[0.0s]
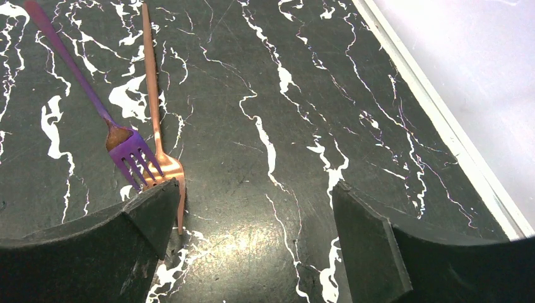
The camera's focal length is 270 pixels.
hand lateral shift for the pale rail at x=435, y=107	16.1 cm to the right
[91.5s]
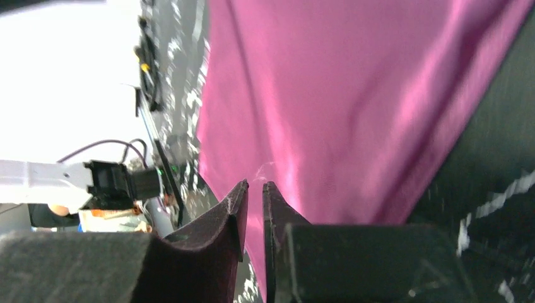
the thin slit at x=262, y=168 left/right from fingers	0.4 cm to the right
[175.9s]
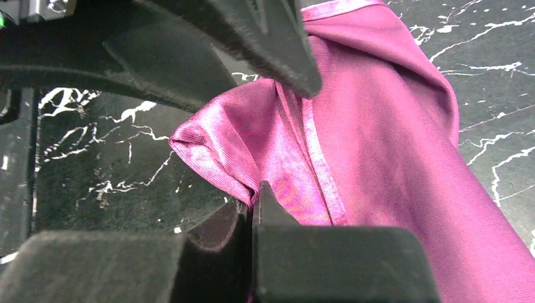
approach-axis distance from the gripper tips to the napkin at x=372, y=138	1.7 cm
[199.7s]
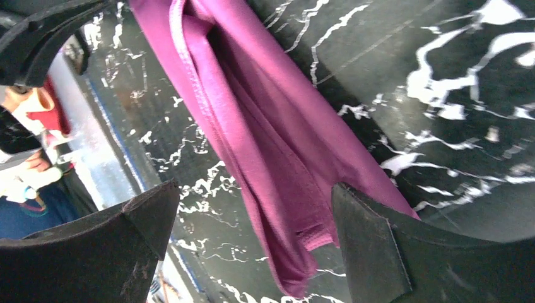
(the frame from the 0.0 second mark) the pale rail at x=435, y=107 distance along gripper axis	10.6 cm
